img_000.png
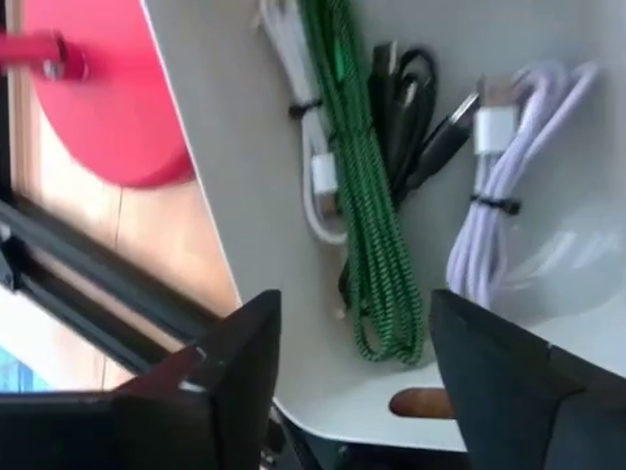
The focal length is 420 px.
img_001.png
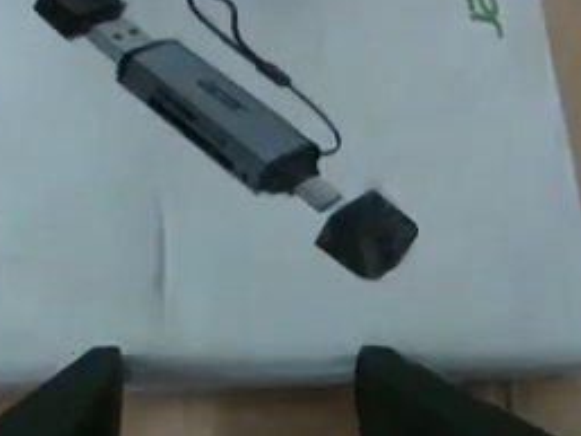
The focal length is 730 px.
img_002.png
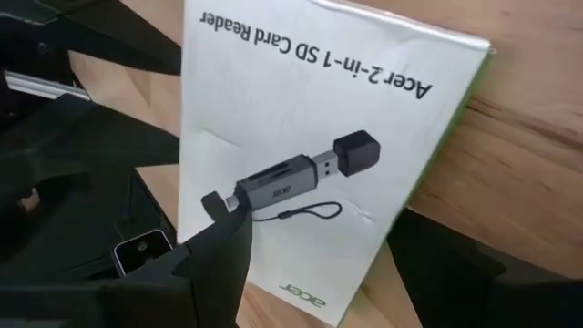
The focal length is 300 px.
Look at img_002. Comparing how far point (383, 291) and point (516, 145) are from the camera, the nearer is point (516, 145).
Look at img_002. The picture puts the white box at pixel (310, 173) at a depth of 9cm.
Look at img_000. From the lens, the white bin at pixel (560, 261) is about 18cm away.
